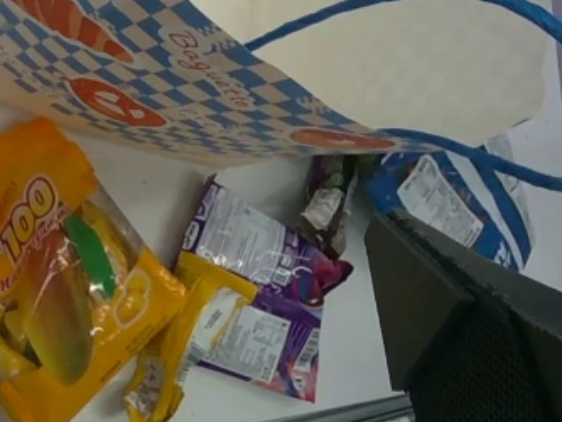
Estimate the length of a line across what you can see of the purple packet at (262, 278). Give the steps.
Physical span ~ 11.9 cm
Endpoints: (229, 373), (282, 225)
Span in pixels = sqrt((282 - 229)**2 + (373 - 225)**2) = 157 px
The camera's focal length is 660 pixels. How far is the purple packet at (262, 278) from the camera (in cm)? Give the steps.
Distance = focal length * physical span / span in pixels = 660 * 11.9 / 157 = 50.0 cm
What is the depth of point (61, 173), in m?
0.391
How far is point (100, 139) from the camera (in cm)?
47.4
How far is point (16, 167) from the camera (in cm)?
40.6
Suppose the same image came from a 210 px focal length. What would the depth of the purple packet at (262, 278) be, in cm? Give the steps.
Distance = focal length * physical span / span in pixels = 210 * 11.9 / 157 = 15.9 cm
